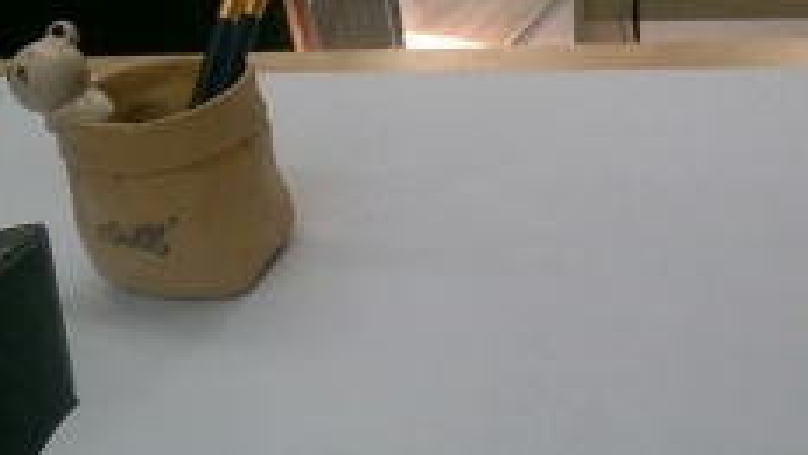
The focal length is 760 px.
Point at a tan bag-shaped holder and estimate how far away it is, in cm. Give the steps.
Location: (183, 208)
Edge pixels: (74, 211), (273, 156)
Apparent size = √((273 − 74)² + (211 − 156)²) = 206 px
Real size ≈ 8.0 cm
Distance = focal length × real size ÷ apparent size = 760 × 8.0 ÷ 206 = 29.5 cm
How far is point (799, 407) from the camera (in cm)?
20.0
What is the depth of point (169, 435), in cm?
23.5
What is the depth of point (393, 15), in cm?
221.8
